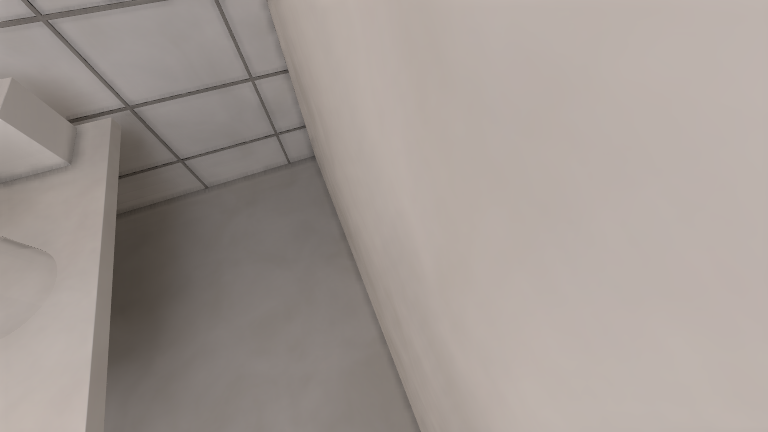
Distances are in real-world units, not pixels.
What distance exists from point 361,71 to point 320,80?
11.86 inches

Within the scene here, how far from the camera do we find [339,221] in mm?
1853

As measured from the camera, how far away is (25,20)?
994mm

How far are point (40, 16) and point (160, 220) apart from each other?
3.812 ft

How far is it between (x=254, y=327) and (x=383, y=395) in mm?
789

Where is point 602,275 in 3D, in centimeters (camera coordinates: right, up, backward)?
(6.9, -1.9, -8.6)

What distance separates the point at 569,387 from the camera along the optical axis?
4.75 inches

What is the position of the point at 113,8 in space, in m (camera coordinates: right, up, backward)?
(-1.046, 0.802, -1.055)

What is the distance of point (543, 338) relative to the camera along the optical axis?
12.7 cm

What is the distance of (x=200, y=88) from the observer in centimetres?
141.7

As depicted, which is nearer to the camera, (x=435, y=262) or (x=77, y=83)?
(x=435, y=262)

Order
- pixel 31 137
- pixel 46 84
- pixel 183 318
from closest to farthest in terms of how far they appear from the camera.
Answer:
1. pixel 31 137
2. pixel 46 84
3. pixel 183 318

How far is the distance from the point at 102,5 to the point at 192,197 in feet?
3.778

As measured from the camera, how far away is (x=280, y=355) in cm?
146.0

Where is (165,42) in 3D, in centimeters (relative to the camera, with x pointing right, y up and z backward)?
(-96.8, 76.8, -120.9)

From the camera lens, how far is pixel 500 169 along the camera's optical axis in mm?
115

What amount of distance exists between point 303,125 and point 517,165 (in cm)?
194.6

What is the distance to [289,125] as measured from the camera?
1814 millimetres

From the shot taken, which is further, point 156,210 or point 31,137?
point 156,210

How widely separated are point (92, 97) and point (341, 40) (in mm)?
1685

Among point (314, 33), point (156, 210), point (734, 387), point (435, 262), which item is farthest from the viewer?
point (156, 210)

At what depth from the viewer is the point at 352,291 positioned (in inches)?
64.09

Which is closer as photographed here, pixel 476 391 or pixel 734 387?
pixel 734 387
